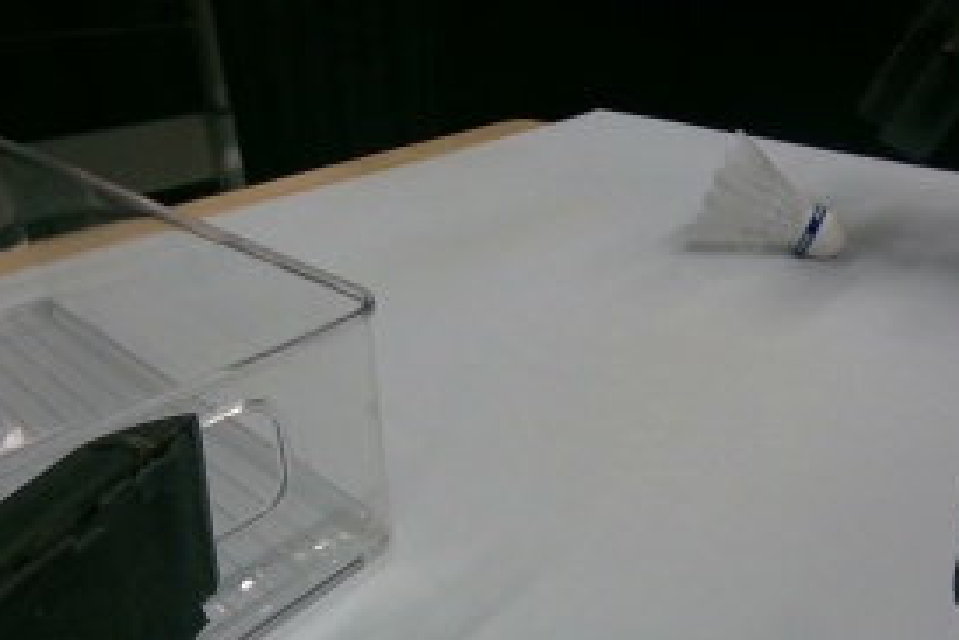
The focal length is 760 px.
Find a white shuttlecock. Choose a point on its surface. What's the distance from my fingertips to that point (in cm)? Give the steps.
Where the fingertips would meet: at (579, 470), depth ≈ 11.4 cm
White shuttlecock: at (757, 215), depth ≈ 41.4 cm
Ahead = object depth - fingertip depth = 41.4 - 11.4 = 30.0 cm
Right of the fingertips ≈ 12.3 cm
Down from the fingertips ≈ -12.0 cm
Distance = √(ahead² + right² + down²) = √(30.0² + 12.3² + (-12.0)²) = 34.6 cm
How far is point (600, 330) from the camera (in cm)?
34.3
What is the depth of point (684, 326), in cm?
34.9
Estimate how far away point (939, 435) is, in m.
0.277
